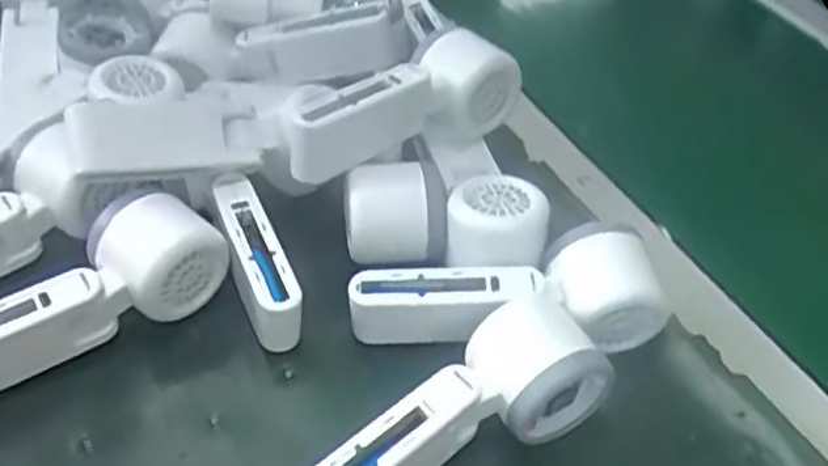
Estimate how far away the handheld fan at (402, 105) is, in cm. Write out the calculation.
Edge pixels: (291, 174), (515, 60)
Real size ≈ 15.2 cm
Size in the image = √((515 − 291)² + (174 − 60)²) = 251 px
Focal length ≈ 810 px
Depth = focal length × real size ÷ size in the image = 810 × 15.2 ÷ 251 = 49.1 cm
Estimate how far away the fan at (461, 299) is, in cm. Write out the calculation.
Edge pixels: (356, 339), (658, 276)
Real size ≈ 16.5 cm
Size in the image = √((658 − 356)² + (339 − 276)²) = 309 px
Depth = focal length × real size ÷ size in the image = 810 × 16.5 ÷ 309 = 43.3 cm
